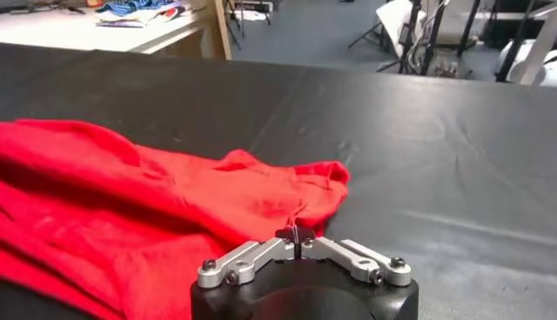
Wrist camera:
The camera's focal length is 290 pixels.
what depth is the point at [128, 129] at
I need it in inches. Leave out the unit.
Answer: 16.5
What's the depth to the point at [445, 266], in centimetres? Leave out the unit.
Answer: 23.1
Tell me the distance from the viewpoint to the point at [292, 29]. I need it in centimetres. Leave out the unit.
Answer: 385.0
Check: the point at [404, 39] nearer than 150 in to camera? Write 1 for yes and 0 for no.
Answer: 1
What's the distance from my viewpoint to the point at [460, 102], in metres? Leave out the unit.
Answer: 0.434
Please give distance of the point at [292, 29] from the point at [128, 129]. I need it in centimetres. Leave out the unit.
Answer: 388.4
